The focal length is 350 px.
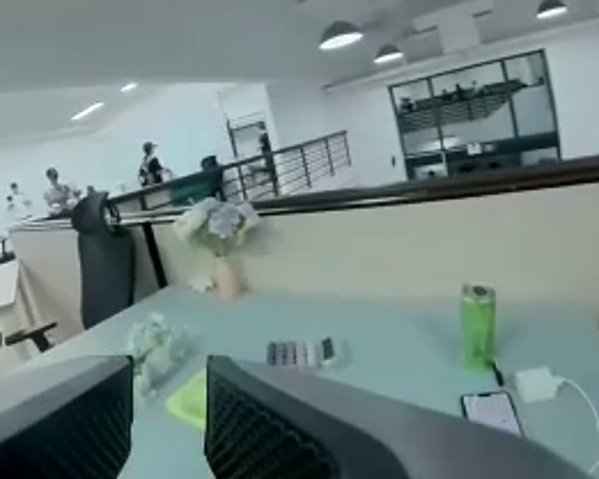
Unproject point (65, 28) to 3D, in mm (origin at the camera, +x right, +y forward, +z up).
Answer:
(-1855, 2084, 1780)

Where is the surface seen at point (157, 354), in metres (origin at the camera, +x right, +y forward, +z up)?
(-0.286, 0.686, -0.254)

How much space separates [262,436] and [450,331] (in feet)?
2.408

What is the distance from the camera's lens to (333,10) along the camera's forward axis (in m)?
4.841

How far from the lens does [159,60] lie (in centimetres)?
302.2

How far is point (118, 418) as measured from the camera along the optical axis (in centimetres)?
8.5

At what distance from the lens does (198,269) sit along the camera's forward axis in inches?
45.58

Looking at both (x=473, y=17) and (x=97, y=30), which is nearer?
(x=97, y=30)

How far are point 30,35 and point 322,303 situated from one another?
113.58 inches

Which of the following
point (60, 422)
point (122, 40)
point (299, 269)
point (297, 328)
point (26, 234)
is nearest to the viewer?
point (60, 422)

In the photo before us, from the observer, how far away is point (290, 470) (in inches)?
3.09

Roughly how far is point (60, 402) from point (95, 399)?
0.047 feet

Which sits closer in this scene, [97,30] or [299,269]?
[299,269]

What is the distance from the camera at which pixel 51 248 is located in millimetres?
1675

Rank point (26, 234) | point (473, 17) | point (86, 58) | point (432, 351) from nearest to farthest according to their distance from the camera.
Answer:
point (432, 351) < point (26, 234) < point (86, 58) < point (473, 17)

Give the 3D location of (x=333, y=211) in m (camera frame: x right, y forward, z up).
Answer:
(0.086, 0.894, 0.068)

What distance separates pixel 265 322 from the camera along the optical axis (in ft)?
2.927

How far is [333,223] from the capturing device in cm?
90.4

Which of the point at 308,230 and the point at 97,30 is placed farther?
the point at 97,30

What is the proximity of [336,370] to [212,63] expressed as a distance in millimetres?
3951

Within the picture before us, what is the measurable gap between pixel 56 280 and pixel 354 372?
1.890 meters

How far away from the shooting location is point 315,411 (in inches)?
3.28

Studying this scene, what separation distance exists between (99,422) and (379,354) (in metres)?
0.688
